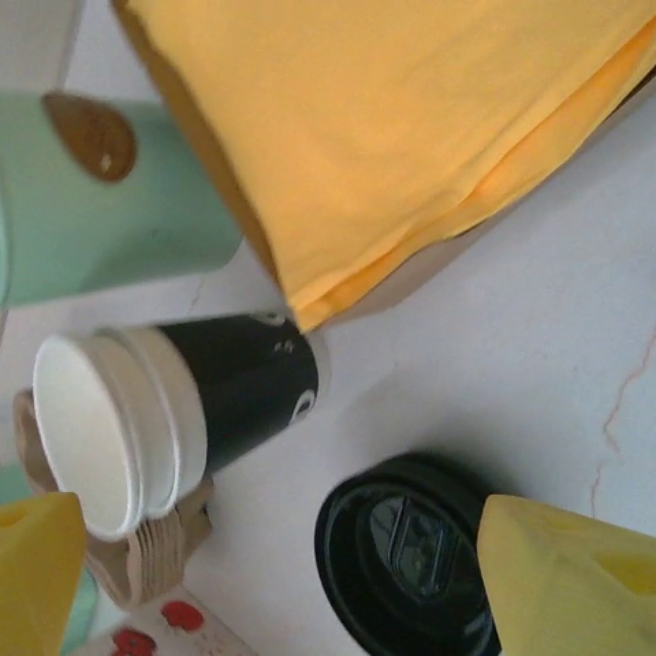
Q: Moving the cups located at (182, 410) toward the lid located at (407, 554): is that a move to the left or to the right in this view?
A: right
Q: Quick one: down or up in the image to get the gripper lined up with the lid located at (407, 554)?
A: down
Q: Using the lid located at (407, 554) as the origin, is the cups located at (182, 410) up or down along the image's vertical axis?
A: up
